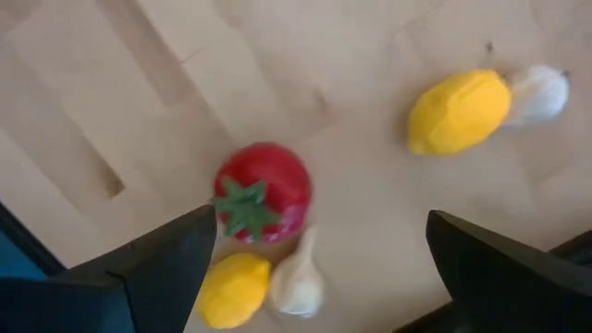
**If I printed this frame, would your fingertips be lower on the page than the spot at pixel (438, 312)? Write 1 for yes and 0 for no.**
0

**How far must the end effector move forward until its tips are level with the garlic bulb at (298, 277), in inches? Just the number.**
3.5

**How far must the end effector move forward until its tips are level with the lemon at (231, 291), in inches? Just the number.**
3.1

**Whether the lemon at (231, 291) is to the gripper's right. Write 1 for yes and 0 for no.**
0

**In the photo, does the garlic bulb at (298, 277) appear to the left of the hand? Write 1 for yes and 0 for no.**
1

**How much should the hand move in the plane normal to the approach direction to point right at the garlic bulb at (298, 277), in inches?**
left 0.4, down 4.0

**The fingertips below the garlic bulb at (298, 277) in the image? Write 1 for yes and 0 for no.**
0

